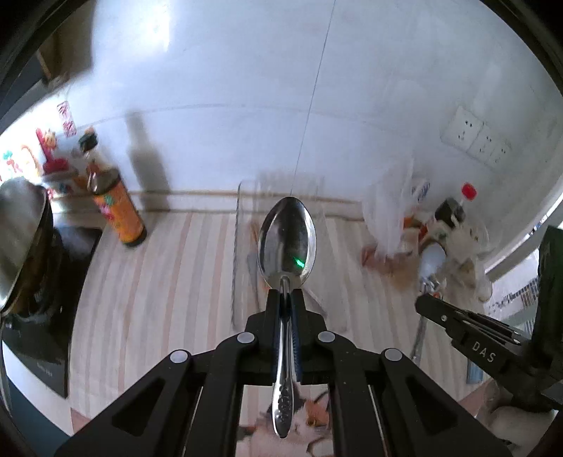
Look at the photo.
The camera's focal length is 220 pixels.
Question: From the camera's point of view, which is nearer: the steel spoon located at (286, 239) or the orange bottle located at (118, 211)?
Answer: The steel spoon

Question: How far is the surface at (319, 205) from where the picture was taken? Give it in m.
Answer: 0.47 meters

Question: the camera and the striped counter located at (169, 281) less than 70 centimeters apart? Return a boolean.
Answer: True

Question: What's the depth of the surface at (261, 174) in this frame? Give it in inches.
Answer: 16 inches

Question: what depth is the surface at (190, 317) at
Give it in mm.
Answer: 331 millimeters

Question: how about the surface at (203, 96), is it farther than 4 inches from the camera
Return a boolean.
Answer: True

